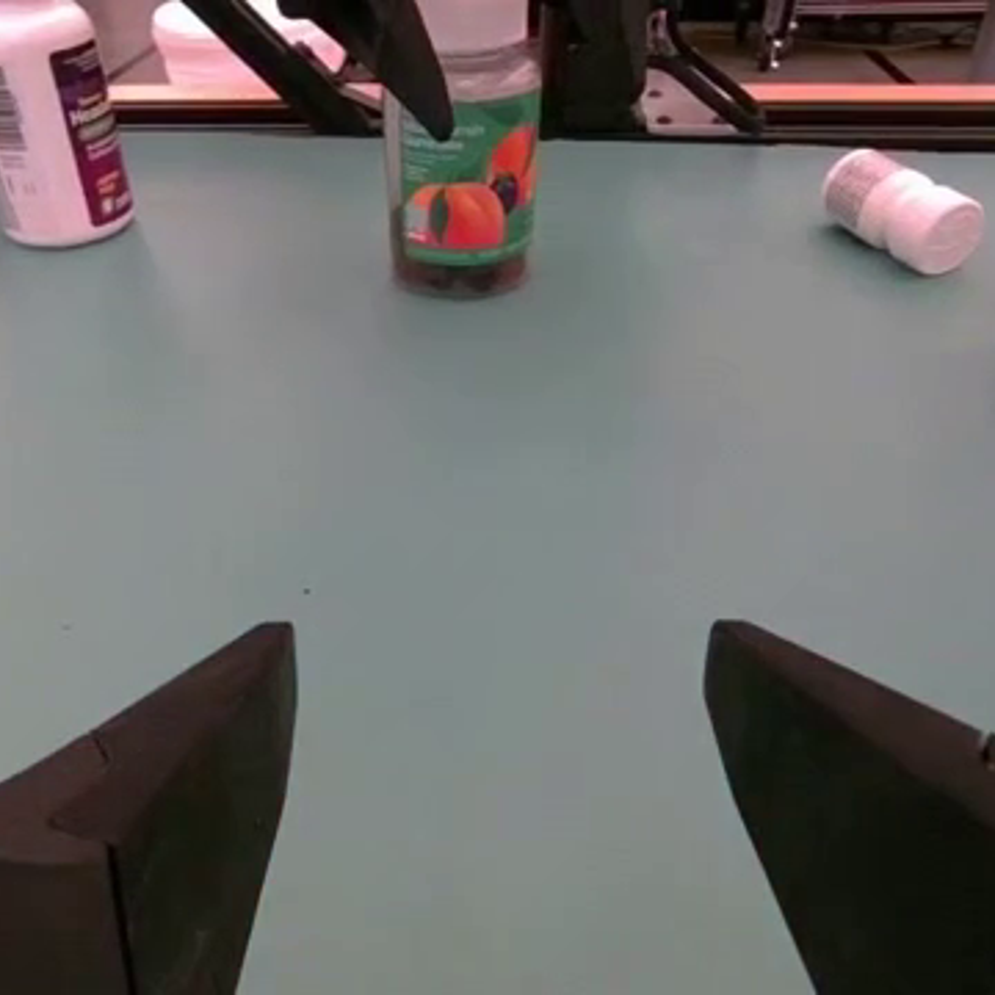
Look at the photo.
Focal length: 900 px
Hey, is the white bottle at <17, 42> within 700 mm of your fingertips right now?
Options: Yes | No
Yes
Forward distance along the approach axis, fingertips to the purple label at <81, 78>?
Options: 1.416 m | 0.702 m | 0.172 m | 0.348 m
0.348 m
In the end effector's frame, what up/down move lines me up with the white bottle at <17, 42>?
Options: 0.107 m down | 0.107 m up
0.107 m up
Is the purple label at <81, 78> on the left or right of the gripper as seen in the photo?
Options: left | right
left
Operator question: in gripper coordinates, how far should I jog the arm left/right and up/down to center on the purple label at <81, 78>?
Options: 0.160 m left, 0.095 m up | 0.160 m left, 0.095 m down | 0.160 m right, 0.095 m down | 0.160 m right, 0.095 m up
0.160 m left, 0.095 m up
